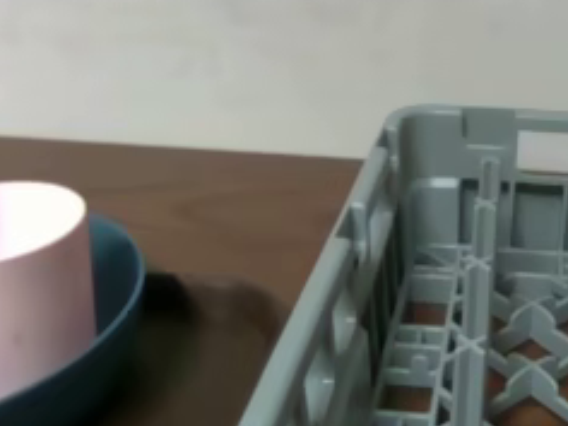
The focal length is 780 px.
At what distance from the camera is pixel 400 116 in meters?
0.43

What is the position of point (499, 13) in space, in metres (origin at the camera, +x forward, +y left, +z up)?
(0.551, -0.154, 0.144)

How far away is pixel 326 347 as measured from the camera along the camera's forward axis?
276 millimetres

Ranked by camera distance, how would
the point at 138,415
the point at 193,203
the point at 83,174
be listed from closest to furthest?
the point at 138,415 → the point at 193,203 → the point at 83,174

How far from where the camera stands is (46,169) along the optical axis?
0.65 m

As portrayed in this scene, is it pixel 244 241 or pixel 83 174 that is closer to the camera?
pixel 244 241

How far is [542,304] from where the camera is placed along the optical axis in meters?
0.39

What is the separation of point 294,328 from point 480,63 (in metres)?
0.38

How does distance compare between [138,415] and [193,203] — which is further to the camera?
[193,203]

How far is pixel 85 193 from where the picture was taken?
1.980 ft

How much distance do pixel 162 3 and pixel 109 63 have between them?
70 mm

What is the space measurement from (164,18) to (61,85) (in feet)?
0.36

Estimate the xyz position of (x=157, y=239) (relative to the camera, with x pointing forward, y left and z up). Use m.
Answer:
(0.531, 0.076, -0.018)

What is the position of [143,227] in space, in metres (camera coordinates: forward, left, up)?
(0.550, 0.088, -0.011)

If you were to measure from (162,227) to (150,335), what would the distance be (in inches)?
5.11

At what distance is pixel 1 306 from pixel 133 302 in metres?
0.05

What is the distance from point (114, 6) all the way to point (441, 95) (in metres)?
0.25

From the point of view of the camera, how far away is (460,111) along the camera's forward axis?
1.414ft

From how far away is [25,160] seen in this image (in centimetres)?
66.7

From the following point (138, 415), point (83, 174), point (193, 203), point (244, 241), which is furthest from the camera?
point (83, 174)

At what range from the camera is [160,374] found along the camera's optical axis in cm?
39.9

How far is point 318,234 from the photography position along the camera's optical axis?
522 millimetres

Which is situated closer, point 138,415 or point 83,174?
point 138,415
